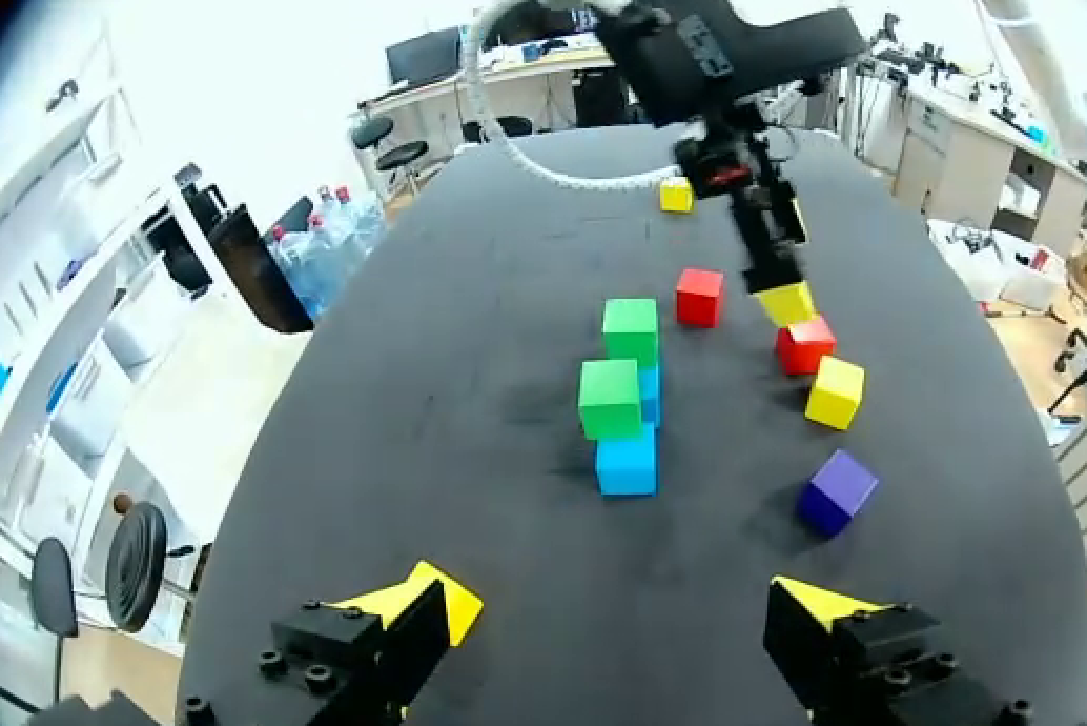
In three-dimensional space, how far apart are the red cube @ (x=699, y=287) and the purple cube @ (x=844, y=485)? A rough figure will do. Answer: It comes to 175 millimeters.
Does a 70 millimeters opening suffice to grasp the green cube @ (x=610, y=381) across its width? Answer: yes
distance camera the purple cube @ (x=844, y=485)
A rough figure will do. Answer: 204 millimeters from the camera.
